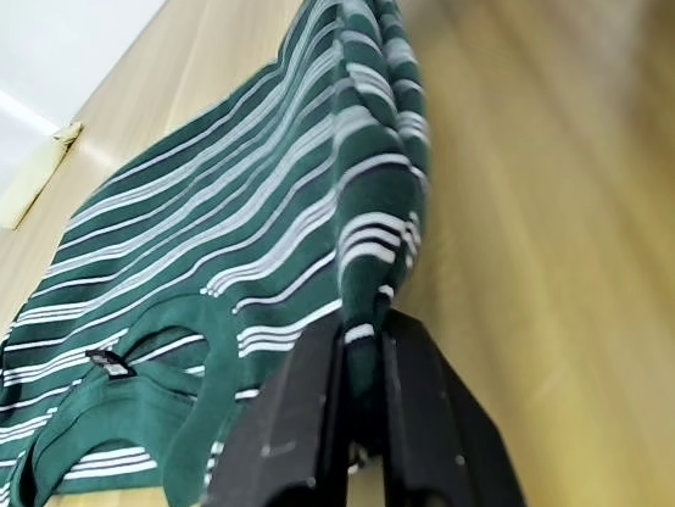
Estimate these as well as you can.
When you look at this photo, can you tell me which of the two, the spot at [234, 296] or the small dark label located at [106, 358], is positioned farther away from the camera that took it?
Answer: the small dark label located at [106, 358]
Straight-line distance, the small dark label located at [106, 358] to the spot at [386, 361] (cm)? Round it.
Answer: 19 centimeters
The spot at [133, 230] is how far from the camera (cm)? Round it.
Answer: 28 centimeters
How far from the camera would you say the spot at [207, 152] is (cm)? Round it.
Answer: 27 centimeters
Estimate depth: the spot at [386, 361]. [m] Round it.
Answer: 0.07 meters
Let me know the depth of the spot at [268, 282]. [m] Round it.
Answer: 0.15 meters
